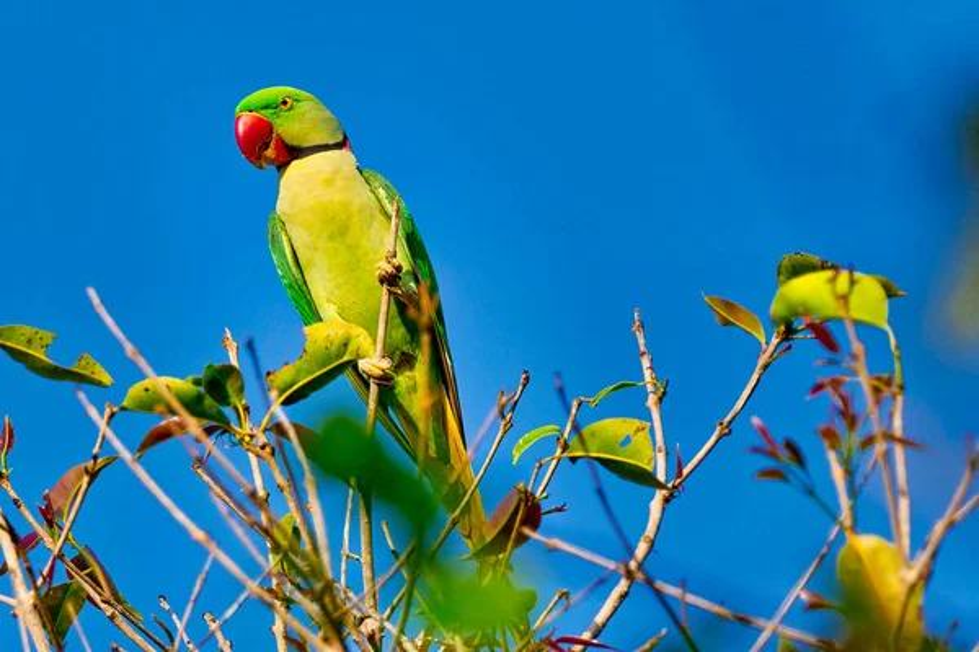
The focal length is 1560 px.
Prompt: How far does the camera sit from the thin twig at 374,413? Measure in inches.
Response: The depth of the thin twig at 374,413 is 45.7 inches.

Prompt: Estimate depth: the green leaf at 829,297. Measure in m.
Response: Measured from the camera, the green leaf at 829,297 is 0.983 metres away.

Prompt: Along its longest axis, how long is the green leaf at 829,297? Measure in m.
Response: Judging from the image, the green leaf at 829,297 is about 0.070 metres long.

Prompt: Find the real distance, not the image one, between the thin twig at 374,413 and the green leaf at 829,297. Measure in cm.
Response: The distance from the thin twig at 374,413 to the green leaf at 829,297 is 35.8 centimetres.

